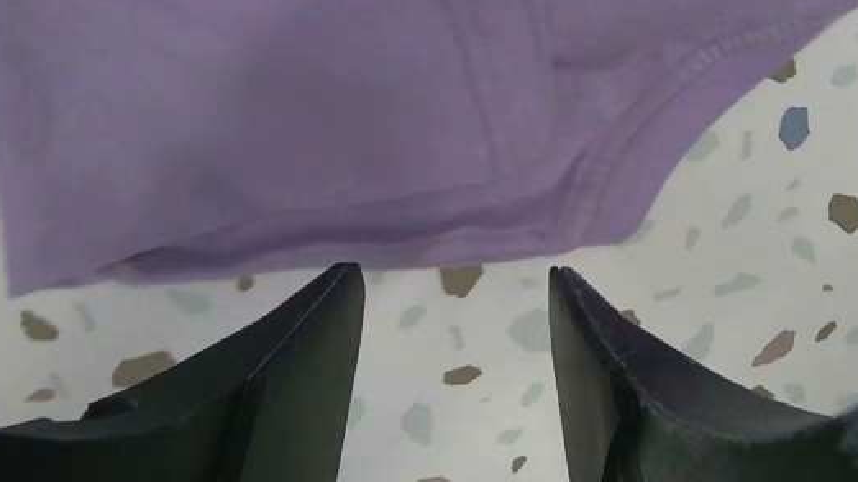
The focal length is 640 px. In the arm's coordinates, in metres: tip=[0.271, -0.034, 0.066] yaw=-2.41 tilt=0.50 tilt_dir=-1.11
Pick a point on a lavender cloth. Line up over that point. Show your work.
Lavender cloth: pixel (320, 18)
Where the gripper would land: (433, 185)
Error right in the image ≈ -0.031 m
Error up in the image ≈ 0.052 m
Image right, in the arm's axes = (cos(yaw), sin(yaw)) = (cos(-2.41), sin(-2.41)) = (-0.744, -0.668)
Image up, in the arm's axes = (-sin(yaw), cos(yaw)) = (0.668, -0.744)
Move = error right × image right + error up × image up = -0.031 × (-0.744, -0.668) + 0.052 × (0.668, -0.744) = (0.058, -0.018) m
Goal = tip + move = (0.271, -0.034) + (0.058, -0.018) = (0.329, -0.052) m
Distance to move = √(0.058² + (-0.018)²) = 0.061 m
Lined up before moving (within 0.02 m)? 0.061 ≥ 0.02, so no
